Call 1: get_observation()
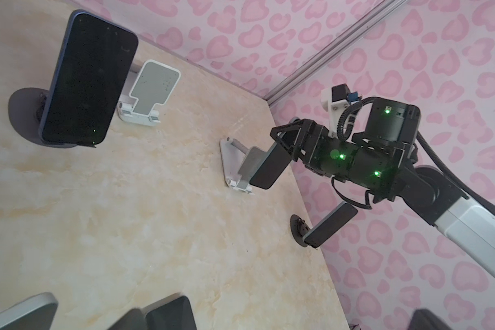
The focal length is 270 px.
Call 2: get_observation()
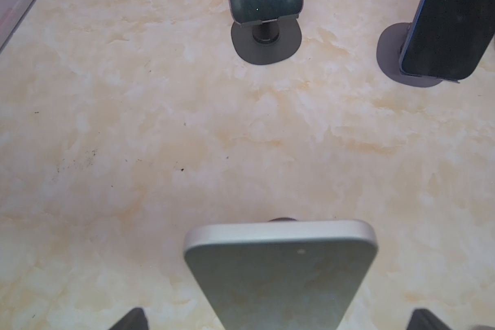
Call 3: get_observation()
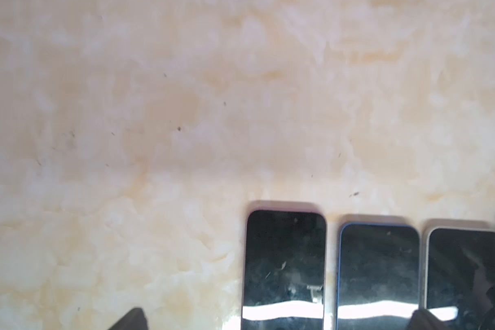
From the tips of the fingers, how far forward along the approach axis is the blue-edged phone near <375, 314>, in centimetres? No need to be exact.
10
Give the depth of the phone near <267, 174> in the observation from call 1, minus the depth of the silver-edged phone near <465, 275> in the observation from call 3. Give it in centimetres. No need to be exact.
27
